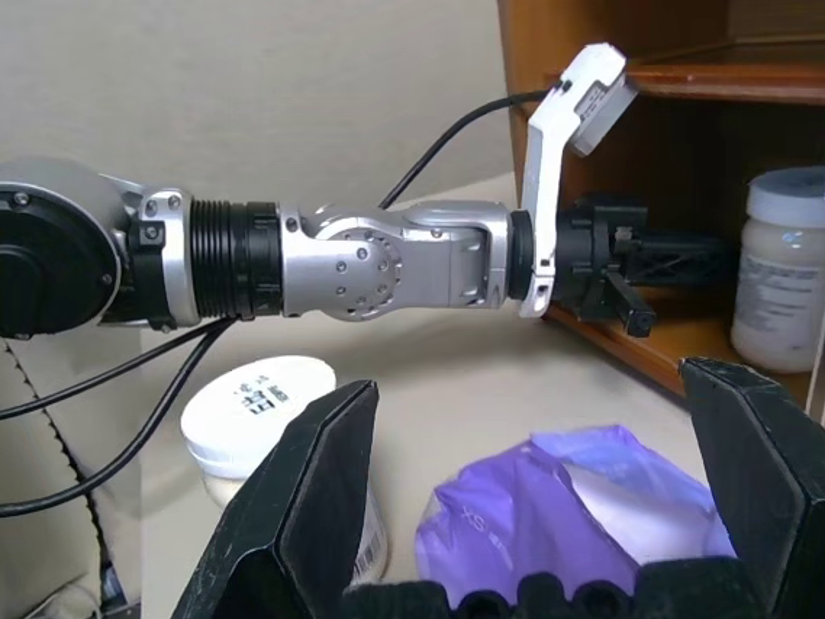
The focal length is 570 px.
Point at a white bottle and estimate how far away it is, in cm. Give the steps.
Position in the image: (790, 235)
Edge pixels: (771, 369), (801, 168)
Size in the image = √((801 - 771)² + (369 - 168)²) = 203 px
True size ≈ 9.4 cm
Depth = focal length · true size / size in the image = 570 · 9.4 / 203 = 26.4 cm
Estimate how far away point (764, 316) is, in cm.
26.2
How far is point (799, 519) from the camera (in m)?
0.067
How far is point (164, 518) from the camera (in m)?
0.237
